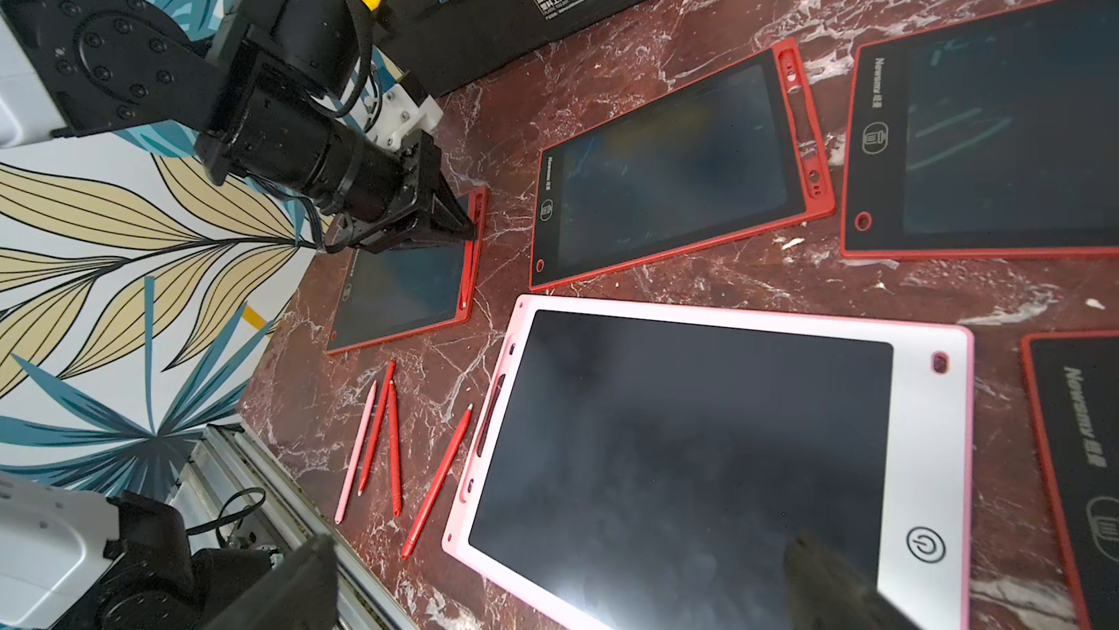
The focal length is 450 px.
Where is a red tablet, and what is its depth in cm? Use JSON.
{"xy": [695, 174], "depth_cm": 32.9}
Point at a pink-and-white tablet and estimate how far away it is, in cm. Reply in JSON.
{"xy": [682, 435], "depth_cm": 26.3}
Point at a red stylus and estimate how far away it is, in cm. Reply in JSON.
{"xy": [458, 435], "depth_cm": 35.9}
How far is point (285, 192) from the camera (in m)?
0.33
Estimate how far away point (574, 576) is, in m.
0.27
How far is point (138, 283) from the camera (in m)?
0.55
